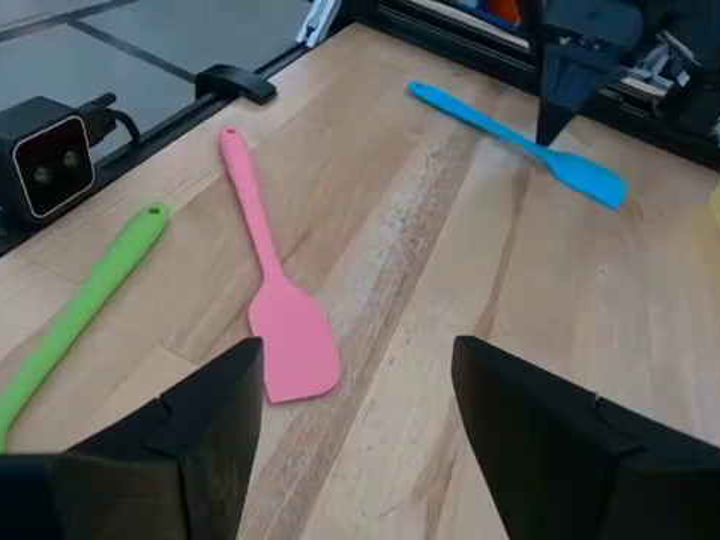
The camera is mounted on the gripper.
What move in the plane normal to the approach direction makes the tool tip face the blue spatula at column 521, row 141 head-on? Right by 6.9 in, then up by 0.5 in
Robot, how far are your fingertips from the green spoon at column 60, row 348? About 6.0 in
How much does the wrist need to advance for the fingertips to be even with the pink spatula at column 275, row 294? About 5.3 in
How much more must the gripper move forward for its fingers to be level with the blue spatula at column 521, row 141? About 13.6 in
